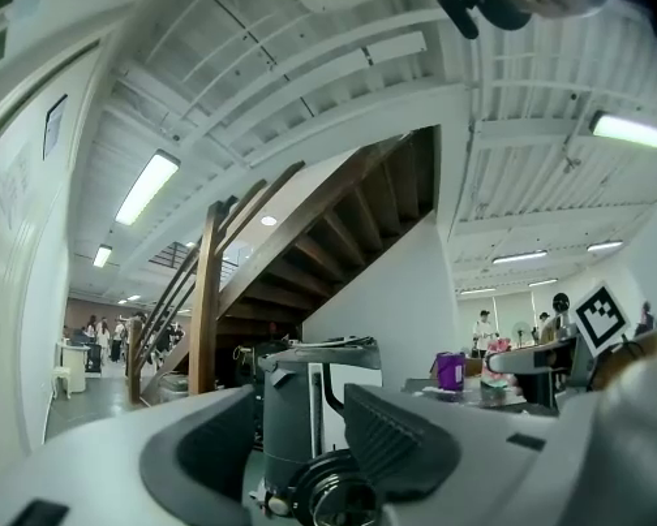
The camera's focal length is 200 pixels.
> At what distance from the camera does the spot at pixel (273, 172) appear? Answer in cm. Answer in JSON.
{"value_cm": 141.7}
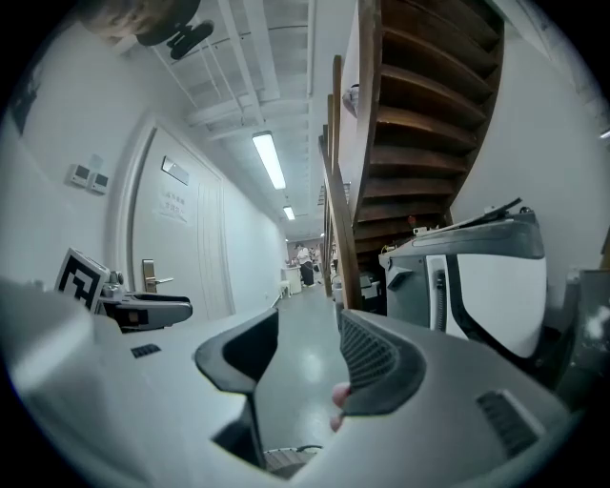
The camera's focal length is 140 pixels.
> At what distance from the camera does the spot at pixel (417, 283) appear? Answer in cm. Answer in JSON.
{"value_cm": 44.6}
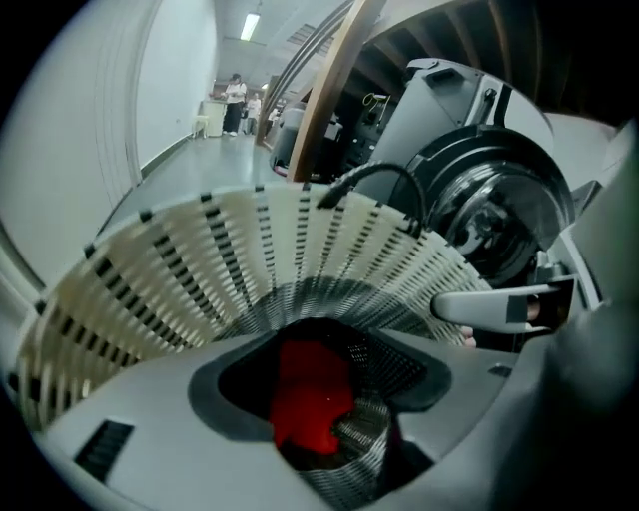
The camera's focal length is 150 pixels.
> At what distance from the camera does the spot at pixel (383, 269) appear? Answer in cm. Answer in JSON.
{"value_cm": 22.6}
